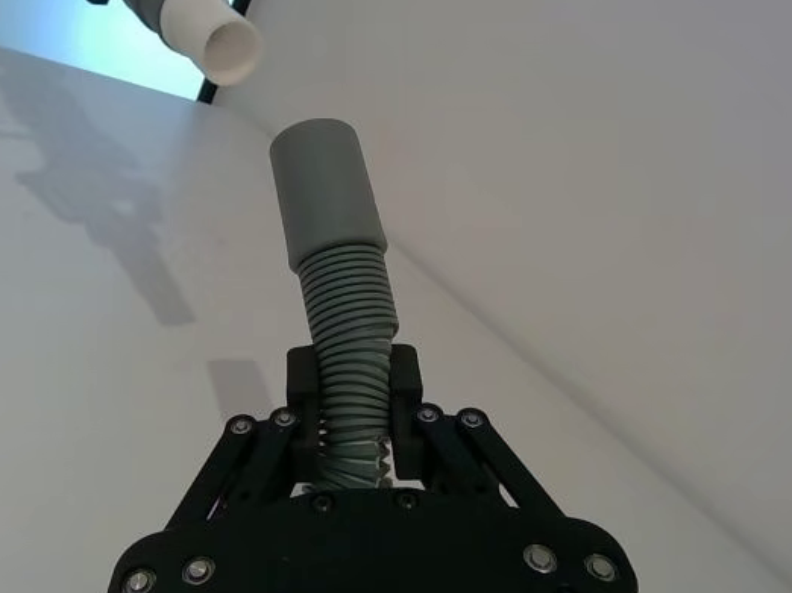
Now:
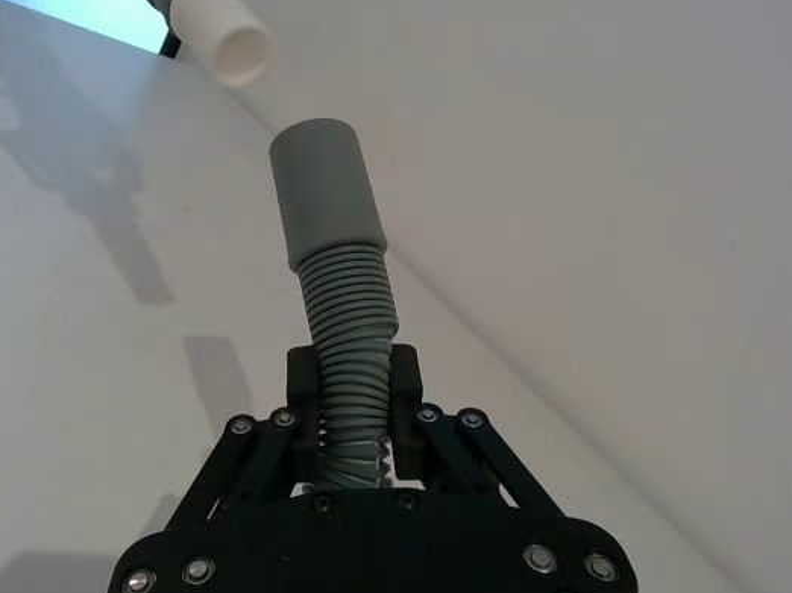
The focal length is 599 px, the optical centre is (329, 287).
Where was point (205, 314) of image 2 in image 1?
[227, 336]
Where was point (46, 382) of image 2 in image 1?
[67, 403]
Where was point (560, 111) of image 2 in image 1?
[578, 118]
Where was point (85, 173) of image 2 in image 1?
[110, 207]
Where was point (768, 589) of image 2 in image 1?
out of view
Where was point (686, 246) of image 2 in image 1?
[721, 243]
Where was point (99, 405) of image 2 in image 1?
[119, 424]
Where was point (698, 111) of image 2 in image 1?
[721, 104]
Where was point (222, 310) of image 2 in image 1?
[244, 331]
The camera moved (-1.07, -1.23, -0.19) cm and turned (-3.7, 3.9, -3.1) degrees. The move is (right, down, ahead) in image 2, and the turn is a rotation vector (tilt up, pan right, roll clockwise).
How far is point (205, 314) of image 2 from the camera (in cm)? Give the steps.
Match in image 1: (227, 336)
Lens distortion: small
Corrected for the turn = (227, 336) rotated by (3.7, -3.9, 3.1) degrees = (183, 291)
Parallax in y = 291 - 314 = -23 px
Pixels from centre = 291 - 287 = 4 px
Depth = (focal length × move down - pixels from centre × move ahead) / parallax = (599 × (-1.23) - 4 × (-0.19)) / (-23) = (-736.77 - (-0.76)) / (-23) = -736.01 / (-23) = 32.0 cm
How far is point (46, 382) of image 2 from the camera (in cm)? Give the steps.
Match in image 1: (67, 403)
Lens distortion: small
Corrected for the turn = (67, 403) rotated by (3.7, -3.9, 3.1) degrees = (15, 351)
Parallax in x = 15 - 46 = -31 px
Pixels from centre = 15 - 329 = -314 px
Depth = (focal length × move right - pixels from centre × move ahead) / parallax = (599 × (-1.07) - (-314) × (-0.19)) / (-31) = (-640.93 - 59.66) / (-31) = -700.59 / (-31) = 22.6 cm
